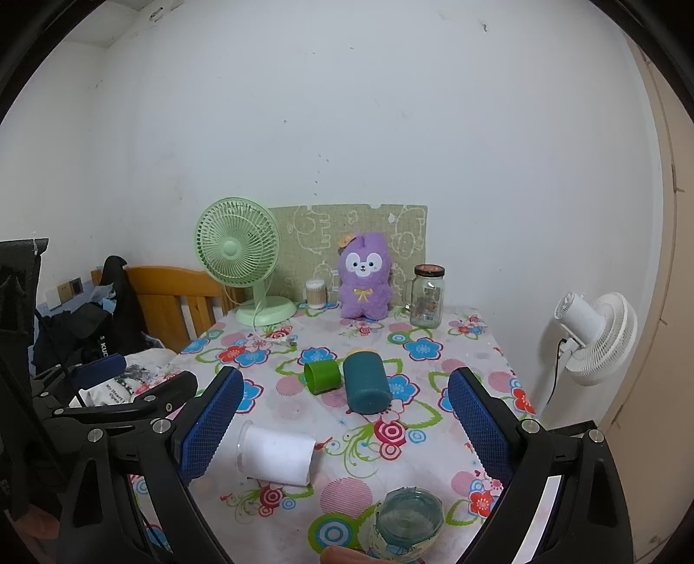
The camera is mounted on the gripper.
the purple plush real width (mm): 126
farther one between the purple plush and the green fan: purple plush
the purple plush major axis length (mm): 220
